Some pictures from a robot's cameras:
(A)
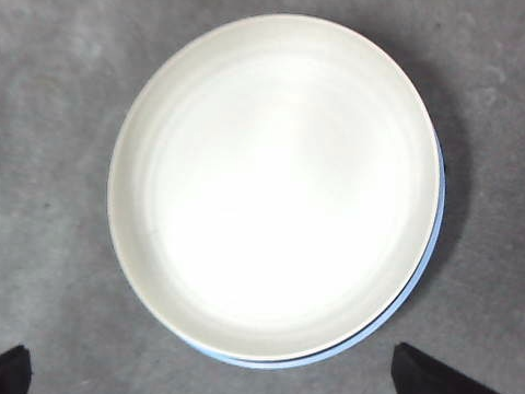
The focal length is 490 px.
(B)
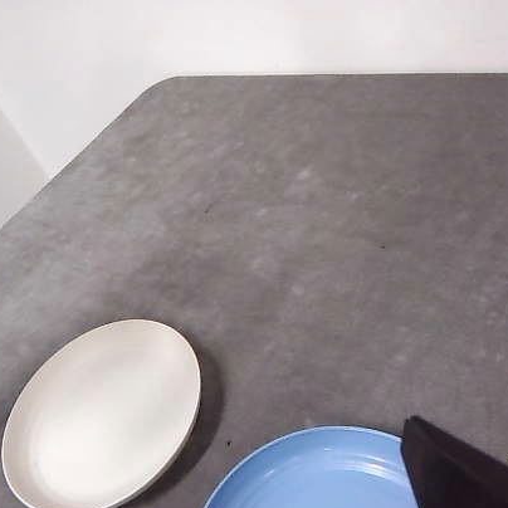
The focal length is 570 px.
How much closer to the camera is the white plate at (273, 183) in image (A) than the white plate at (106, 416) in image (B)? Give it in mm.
214 millimetres
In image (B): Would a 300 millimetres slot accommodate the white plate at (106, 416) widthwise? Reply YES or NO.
YES
